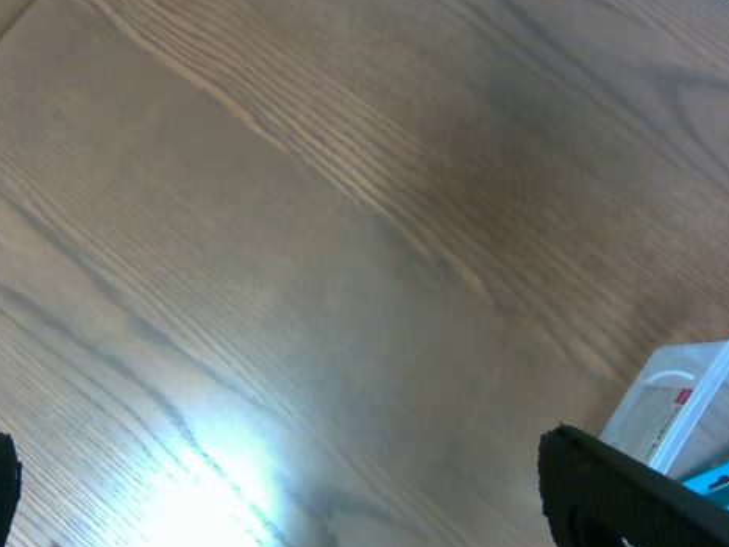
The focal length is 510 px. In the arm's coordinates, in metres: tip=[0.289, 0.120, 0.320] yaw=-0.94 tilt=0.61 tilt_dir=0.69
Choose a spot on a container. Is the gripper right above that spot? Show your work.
Container: at (684, 421)
Going straight down, the gripper lands at: (307, 377)
Offset right in the picture ≈ 0.235 m
Offset up in the picture ≈ -0.019 m
Picture right, in the arm's axes = (cos(yaw), sin(yaw)) = (cos(-0.94), sin(-0.94)) = (0.590, -0.808)
Picture up, in the arm's axes = (-sin(yaw), cos(yaw)) = (0.808, 0.590)
Move = offset right × picture right + offset up × picture up = 0.235 × (0.590, -0.808) + (-0.019) × (0.808, 0.590) = (0.123, -0.201) m
Goal = tip + move = (0.289, 0.120) + (0.123, -0.201) = (0.412, -0.081) m
Distance to move = √(0.123² + (-0.201)²) = 0.236 m
Lined up (within 0.02 m)? 0.236 ≥ 0.02, so no
